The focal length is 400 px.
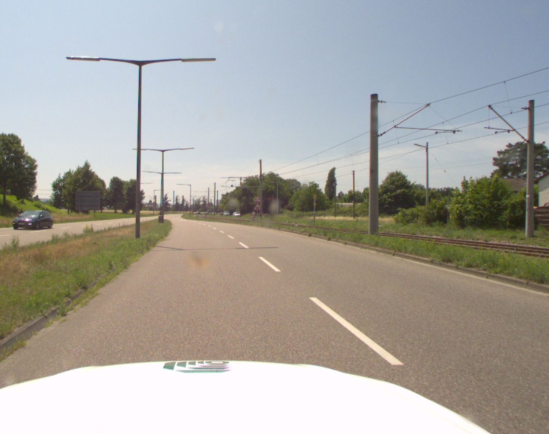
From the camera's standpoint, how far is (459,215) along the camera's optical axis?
123ft

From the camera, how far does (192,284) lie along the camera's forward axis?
7922 millimetres

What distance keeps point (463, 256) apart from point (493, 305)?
4.27m

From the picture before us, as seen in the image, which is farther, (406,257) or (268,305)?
(406,257)

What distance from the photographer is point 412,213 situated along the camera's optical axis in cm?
4379

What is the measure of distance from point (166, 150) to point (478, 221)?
103 ft

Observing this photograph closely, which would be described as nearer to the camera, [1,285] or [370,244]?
[1,285]

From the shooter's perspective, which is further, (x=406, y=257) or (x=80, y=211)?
(x=80, y=211)

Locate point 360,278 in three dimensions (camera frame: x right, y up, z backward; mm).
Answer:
(1666, -1264, -9007)

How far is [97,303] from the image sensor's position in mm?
6194

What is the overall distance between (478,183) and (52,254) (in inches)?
1338

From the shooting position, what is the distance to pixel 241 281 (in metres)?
8.52

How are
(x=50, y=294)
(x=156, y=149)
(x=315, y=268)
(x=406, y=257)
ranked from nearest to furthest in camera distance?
(x=50, y=294) → (x=315, y=268) → (x=406, y=257) → (x=156, y=149)

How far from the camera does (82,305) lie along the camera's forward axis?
6020mm

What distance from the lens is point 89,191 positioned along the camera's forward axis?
210ft

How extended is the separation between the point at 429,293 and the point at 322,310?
2.40m

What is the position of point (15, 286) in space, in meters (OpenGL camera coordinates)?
(-4.41, -1.18, -6.11)

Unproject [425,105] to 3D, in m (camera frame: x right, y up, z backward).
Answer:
(7.19, 5.53, -22.18)

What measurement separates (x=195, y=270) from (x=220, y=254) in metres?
3.35

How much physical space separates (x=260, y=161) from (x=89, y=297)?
66539 mm

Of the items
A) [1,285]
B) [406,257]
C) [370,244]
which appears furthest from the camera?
[370,244]

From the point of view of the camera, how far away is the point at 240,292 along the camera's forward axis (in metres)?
7.27

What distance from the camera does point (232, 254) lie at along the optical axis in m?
13.6
